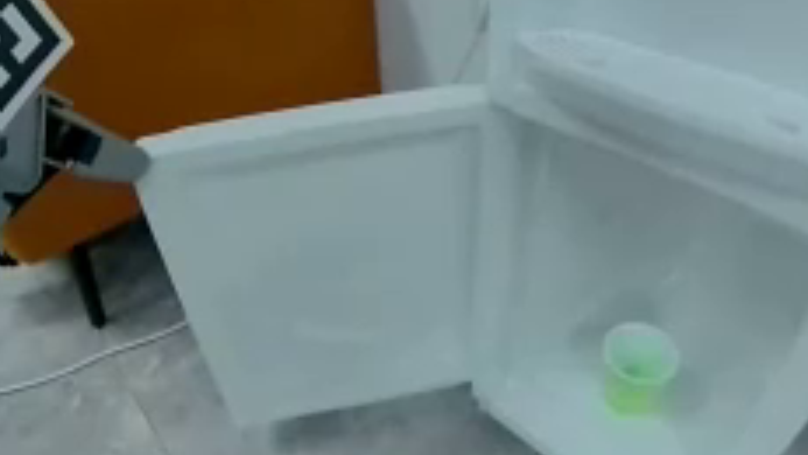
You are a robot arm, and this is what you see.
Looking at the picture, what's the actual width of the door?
9.9 inches.
